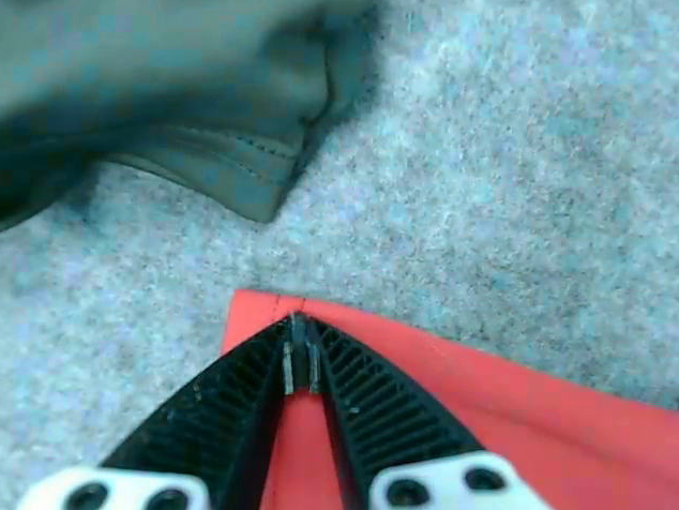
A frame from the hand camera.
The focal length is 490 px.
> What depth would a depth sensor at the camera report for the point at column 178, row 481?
3 inches.
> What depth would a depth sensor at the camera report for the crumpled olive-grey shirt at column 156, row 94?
3 inches.
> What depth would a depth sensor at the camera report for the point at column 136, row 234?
5 inches.
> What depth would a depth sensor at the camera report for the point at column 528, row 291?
5 inches.
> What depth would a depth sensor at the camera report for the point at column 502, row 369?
5 inches.
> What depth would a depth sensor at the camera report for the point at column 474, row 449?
3 inches.
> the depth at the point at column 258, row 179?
4 inches.
